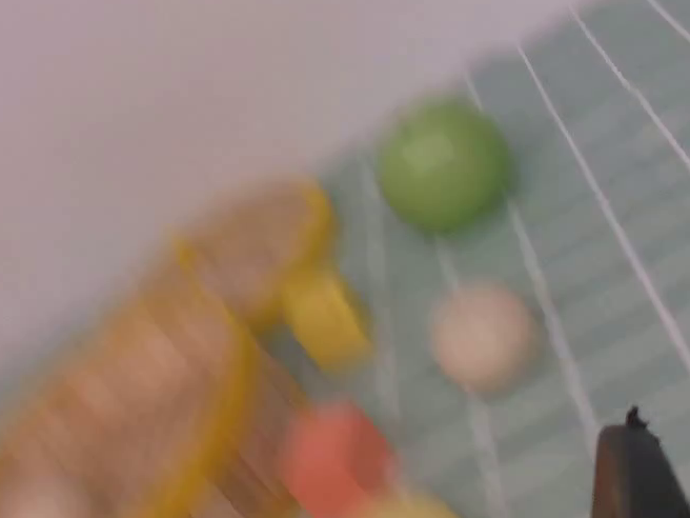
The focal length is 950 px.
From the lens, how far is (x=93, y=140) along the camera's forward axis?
2.477 feet

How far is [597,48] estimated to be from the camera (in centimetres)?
66.0

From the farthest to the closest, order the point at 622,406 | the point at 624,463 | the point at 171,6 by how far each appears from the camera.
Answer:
the point at 171,6
the point at 622,406
the point at 624,463

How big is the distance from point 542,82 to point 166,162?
30.1 cm

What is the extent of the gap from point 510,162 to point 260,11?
24.8cm

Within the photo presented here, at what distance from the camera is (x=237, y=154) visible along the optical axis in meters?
0.770

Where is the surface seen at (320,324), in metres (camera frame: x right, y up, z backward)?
(-0.014, -0.038, -0.548)

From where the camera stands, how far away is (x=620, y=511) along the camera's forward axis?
9.2 cm

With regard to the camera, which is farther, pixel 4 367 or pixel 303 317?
pixel 4 367

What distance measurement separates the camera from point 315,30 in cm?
73.2

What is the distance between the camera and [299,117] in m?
0.761

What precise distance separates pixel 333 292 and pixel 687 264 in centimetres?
19.8

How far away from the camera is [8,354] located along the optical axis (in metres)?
0.836

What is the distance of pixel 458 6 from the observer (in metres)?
0.732

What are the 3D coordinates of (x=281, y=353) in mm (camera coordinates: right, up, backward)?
(-41, -61, -612)

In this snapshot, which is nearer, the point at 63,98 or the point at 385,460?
the point at 385,460

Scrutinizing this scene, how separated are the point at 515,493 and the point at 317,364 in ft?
0.694

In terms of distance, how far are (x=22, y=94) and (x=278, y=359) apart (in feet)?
0.996

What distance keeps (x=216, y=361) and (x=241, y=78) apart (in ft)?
0.855

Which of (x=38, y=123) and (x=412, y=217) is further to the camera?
(x=38, y=123)

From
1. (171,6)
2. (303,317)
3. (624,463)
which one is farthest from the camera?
(171,6)

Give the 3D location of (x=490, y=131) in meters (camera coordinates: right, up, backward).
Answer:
(0.088, 0.078, -0.577)

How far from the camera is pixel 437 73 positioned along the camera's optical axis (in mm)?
753
